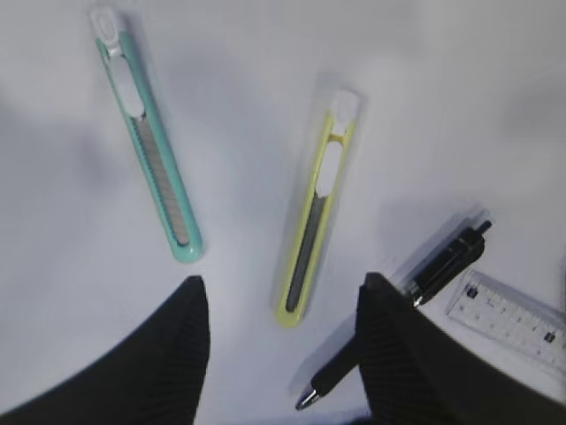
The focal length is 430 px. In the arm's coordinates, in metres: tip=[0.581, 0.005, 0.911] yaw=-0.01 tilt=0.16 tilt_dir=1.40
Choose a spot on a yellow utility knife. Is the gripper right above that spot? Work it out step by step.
Yellow utility knife: pixel (315, 209)
Where the gripper would land: (270, 186)
Offset right in the picture ≈ 0.023 m
Offset up in the picture ≈ -0.010 m
Picture right, in the arm's axes = (cos(yaw), sin(yaw)) = (cos(-0.01), sin(-0.01)) = (1.000, -0.010)
Picture up, in the arm's axes = (-sin(yaw), cos(yaw)) = (0.010, 1.000)
Move = offset right × picture right + offset up × picture up = 0.023 × (1.000, -0.010) + (-0.010) × (0.010, 1.000) = (0.023, -0.010) m
Goal = tip + move = (0.581, 0.005) + (0.023, -0.010) = (0.604, -0.005) m
Length of the move = √(0.023² + (-0.010)²) = 0.025 m
Lined up (within 0.02 m)? 0.025 ≥ 0.02, so no
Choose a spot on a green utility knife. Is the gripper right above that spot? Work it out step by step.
Green utility knife: pixel (146, 134)
Where the gripper would land: (270, 186)
Offset right in the picture ≈ -0.062 m
Offset up in the picture ≈ 0.028 m
Picture right, in the arm's axes = (cos(yaw), sin(yaw)) = (cos(-0.01), sin(-0.01)) = (1.000, -0.010)
Picture up, in the arm's axes = (-sin(yaw), cos(yaw)) = (0.010, 1.000)
Move = offset right × picture right + offset up × picture up = -0.062 × (1.000, -0.010) + 0.028 × (0.010, 1.000) = (-0.062, 0.029) m
Goal = tip + move = (0.581, 0.005) + (-0.062, 0.029) = (0.519, 0.034) m
Length of the move = √((-0.062)² + 0.029²) = 0.068 m
Lined up (within 0.02 m)? 0.068 ≥ 0.02, so no
